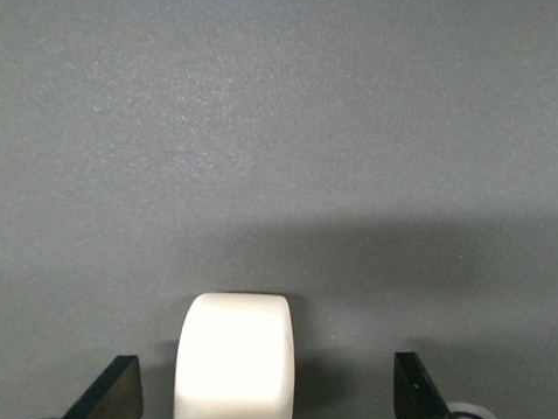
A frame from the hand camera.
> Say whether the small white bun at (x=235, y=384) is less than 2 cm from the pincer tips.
No.
